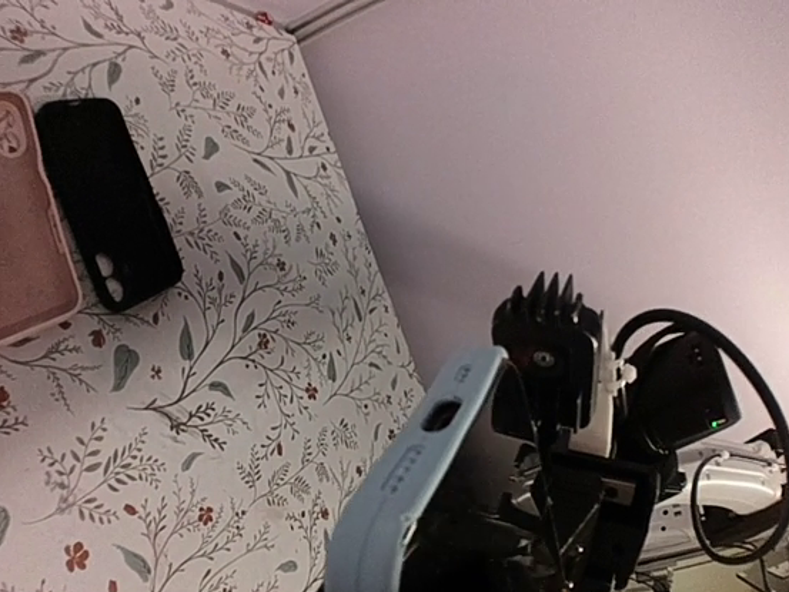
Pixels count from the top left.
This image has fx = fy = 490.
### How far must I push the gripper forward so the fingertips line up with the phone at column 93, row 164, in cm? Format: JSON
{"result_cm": 22.0}

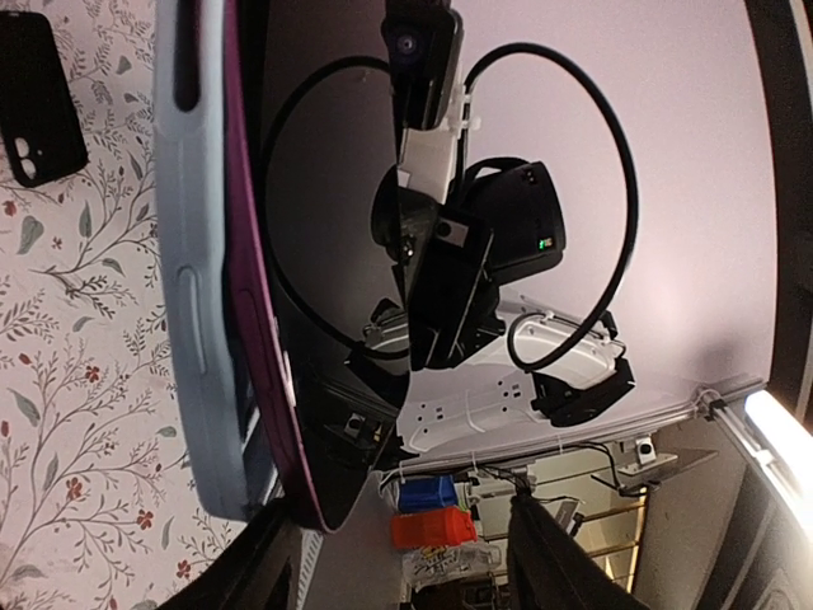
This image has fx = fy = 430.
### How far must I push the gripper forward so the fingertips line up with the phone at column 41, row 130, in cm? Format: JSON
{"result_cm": 20.5}

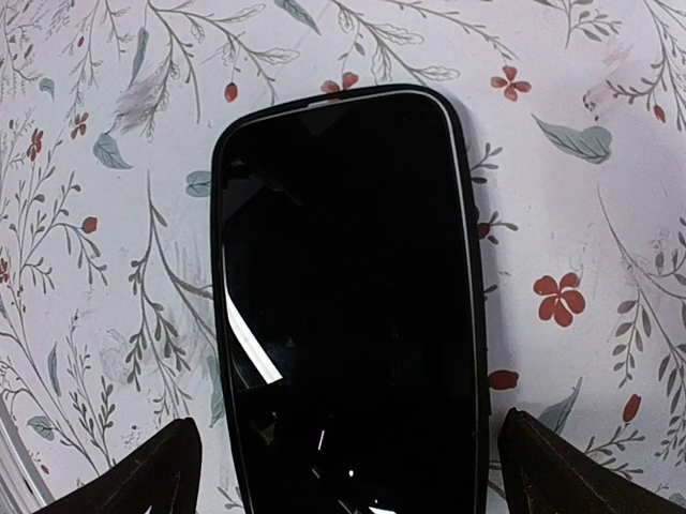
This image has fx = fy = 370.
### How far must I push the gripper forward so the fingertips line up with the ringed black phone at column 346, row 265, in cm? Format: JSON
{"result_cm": 2.7}

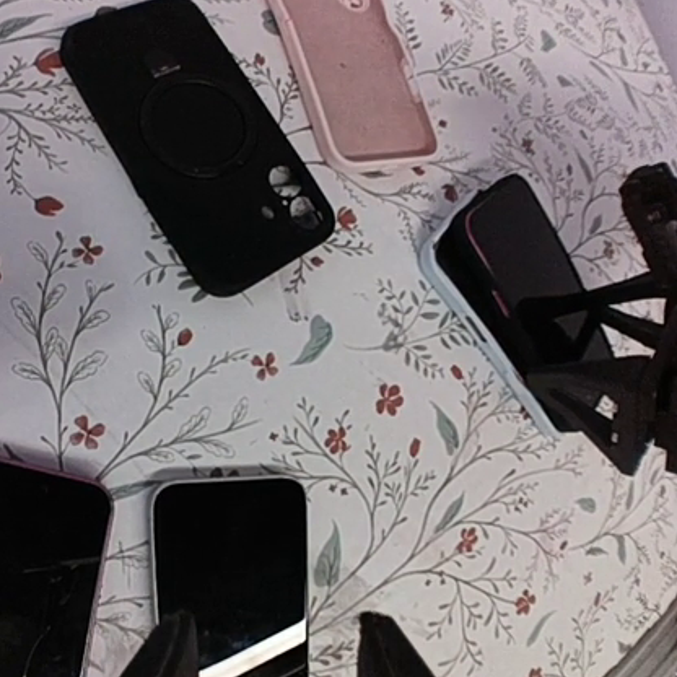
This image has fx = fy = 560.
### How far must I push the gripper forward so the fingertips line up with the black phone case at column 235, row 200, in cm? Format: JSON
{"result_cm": 18.1}

